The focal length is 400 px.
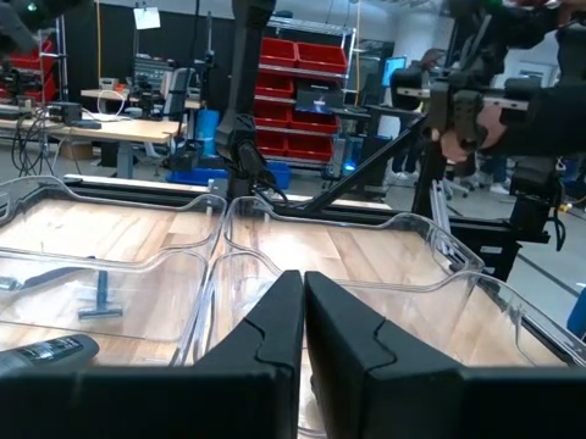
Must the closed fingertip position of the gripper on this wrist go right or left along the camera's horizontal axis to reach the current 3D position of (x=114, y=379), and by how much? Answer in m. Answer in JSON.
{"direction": "left", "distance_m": 0.019}

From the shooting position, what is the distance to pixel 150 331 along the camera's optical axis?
384 millimetres

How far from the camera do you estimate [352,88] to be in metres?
3.789

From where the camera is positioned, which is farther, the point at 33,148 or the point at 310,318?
the point at 33,148

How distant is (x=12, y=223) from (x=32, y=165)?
173.6 centimetres

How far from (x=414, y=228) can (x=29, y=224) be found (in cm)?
68.4

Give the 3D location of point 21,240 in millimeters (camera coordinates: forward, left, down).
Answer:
(530, 384, 30)

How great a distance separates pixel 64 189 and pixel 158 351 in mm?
512

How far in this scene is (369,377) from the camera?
5.9cm

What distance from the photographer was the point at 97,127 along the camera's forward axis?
1.960 m

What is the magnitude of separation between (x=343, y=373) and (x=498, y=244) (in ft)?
2.818

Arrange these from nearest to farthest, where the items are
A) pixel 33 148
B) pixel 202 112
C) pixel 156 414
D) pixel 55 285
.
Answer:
pixel 156 414
pixel 55 285
pixel 33 148
pixel 202 112

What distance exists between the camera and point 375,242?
721 mm

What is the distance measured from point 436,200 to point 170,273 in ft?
1.827

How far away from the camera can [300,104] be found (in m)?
3.676

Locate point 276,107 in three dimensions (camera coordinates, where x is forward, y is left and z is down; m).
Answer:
(3.725, 0.162, -1.050)

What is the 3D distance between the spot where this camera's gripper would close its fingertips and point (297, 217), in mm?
666

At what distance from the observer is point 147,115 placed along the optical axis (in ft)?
8.651

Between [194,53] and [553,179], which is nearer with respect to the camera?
[553,179]

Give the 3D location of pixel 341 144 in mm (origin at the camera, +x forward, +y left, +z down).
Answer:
(3773, -446, -707)

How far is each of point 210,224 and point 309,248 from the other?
182 millimetres

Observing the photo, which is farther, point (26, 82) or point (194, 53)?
point (194, 53)

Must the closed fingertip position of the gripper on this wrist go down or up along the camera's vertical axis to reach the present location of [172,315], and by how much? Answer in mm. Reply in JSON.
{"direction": "down", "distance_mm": 77}

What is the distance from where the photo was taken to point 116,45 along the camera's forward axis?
4183 millimetres

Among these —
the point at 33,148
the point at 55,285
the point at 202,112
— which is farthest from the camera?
the point at 202,112

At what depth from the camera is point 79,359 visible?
29.9 centimetres

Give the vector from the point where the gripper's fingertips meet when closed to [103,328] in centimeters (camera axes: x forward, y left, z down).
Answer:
(26.7, 19.1, 8.8)
